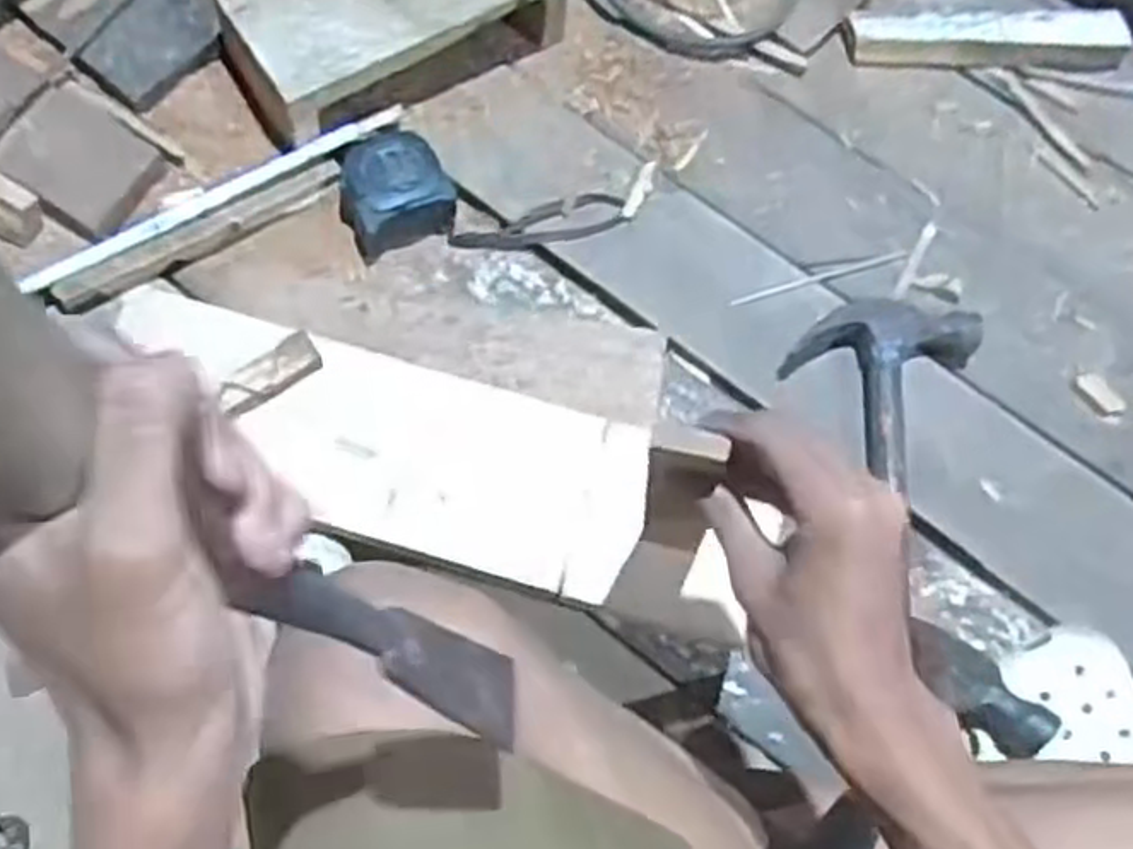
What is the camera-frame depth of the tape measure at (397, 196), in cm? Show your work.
Edges: (374, 135), (415, 243)
Actual span across the view: about 7.8 cm
Span in pixels = sqrt((415 - 374)^2 + (243 - 135)^2) = 116 px
Focal length: about 1140 px
Depth = focal length * actual span / span in pixels = 1140 * 7.8 / 116 = 76.7 cm
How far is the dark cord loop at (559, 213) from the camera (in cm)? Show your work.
Edges: (449, 247), (657, 176)
Actual span across the view: about 15.0 cm
Span in pixels = sqrt((657 - 449)^2 + (247 - 176)^2) = 220 px
Depth = focal length * actual span / span in pixels = 1140 * 15.0 / 220 = 77.7 cm
